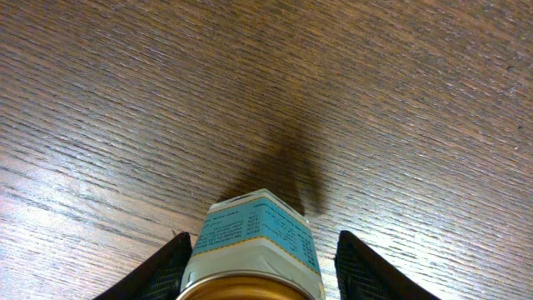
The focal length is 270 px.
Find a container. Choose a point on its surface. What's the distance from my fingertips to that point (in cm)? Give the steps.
Where the fingertips would meet: pixel (264, 246), depth ≈ 9.5 cm
Container: pixel (254, 261), depth ≈ 6.6 cm
Forward = object depth − fingertip depth = 6.6 − 9.5 = -2.9 cm
Right of the fingertips ≈ -0.2 cm
Down from the fingertips ≈ -0.7 cm
Distance = √(forward² + right² + down²) = √((-2.9)² + (-0.2)² + (-0.7)²) = 3.0 cm
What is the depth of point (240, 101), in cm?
9.5
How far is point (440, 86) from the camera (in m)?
0.09
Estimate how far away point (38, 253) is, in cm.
11.7
